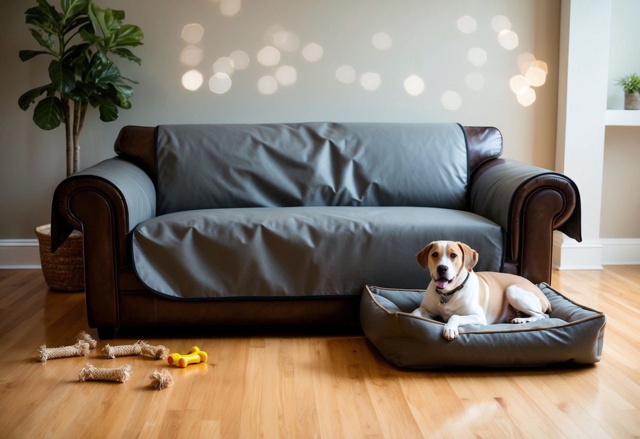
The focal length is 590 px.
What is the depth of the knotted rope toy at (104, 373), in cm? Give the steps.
Opposite edges: (78, 373), (130, 373)
Real size ≈ 18.1 cm
Apparent size = 130 − 78 = 52 px
Distance from the camera = focal length × real size ÷ apparent size = 590 × 18.1 ÷ 52 = 205.4 cm
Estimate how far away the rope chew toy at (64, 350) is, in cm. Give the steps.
Opposite edges: (37, 354), (89, 346)
Real size ≈ 20.3 cm
Apparent size = √((89 − 37)² + (354 − 346)²) = 53 px
Distance from the camera = focal length × real size ÷ apparent size = 590 × 20.3 ÷ 53 = 226.0 cm
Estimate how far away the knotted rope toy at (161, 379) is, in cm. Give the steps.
Opposite edges: (149, 378), (172, 377)
Real size ≈ 7.9 cm
Apparent size = √((172 − 149)² + (378 − 377)²) = 23 px
Distance from the camera = focal length × real size ÷ apparent size = 590 × 7.9 ÷ 23 = 202.7 cm
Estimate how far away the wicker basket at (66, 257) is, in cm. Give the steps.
Opposite edges: (49, 224), (49, 289)
Real size ≈ 35.4 cm
Apparent size = 289 − 224 = 65 px
Distance from the camera = focal length × real size ÷ apparent size = 590 × 35.4 ÷ 65 = 321.3 cm
